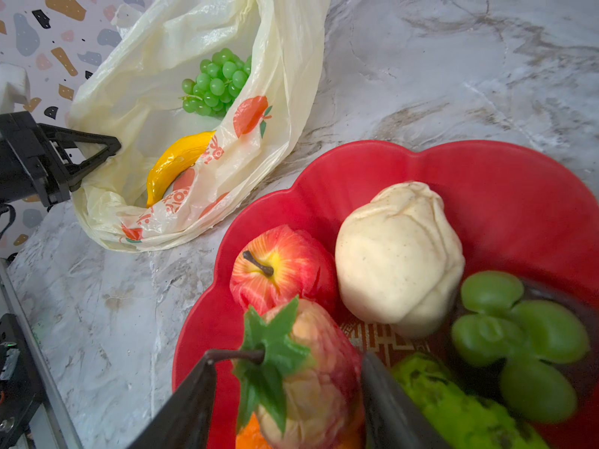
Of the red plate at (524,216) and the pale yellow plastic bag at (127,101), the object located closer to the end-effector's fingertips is the red plate.
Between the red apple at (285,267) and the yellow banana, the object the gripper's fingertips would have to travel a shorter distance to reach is the red apple.
